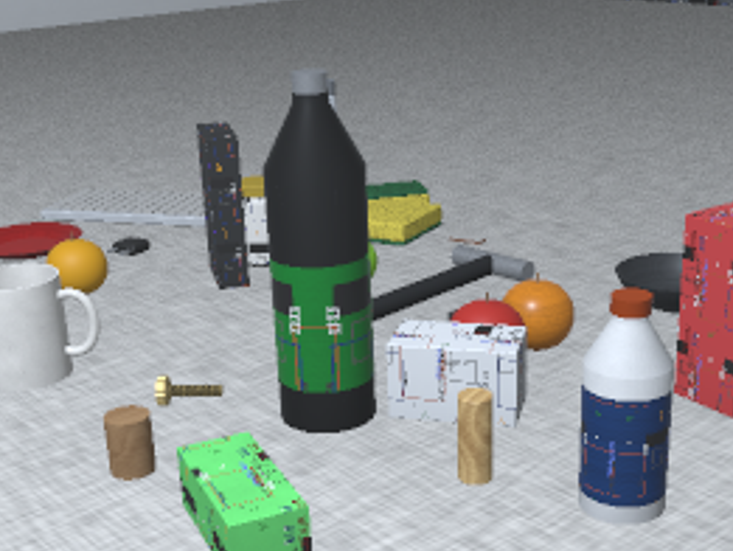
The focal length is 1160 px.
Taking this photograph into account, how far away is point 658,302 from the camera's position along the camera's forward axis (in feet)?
4.119

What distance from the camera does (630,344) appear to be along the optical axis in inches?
32.69

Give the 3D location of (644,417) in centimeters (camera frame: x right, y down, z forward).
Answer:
(20.2, 10.3, 83.5)

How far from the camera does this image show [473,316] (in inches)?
43.65

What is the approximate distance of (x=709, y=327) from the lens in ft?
3.371

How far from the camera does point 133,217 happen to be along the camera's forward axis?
1705 mm

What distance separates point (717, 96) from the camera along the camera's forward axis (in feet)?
8.114

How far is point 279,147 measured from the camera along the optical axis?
975 mm

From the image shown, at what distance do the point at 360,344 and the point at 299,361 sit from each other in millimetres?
56

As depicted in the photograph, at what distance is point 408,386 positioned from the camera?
3.417 ft

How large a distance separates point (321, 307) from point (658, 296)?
1.425ft

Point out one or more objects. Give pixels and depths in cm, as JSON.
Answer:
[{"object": "sponge", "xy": [403, 223], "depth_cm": 154.9}, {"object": "cylinder", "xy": [476, 437], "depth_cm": 91.5}, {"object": "bottle", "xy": [318, 265], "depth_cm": 98.2}]

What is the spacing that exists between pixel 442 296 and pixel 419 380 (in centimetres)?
33.4

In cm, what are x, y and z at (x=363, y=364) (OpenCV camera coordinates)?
(-0.2, 7.9, 102.9)
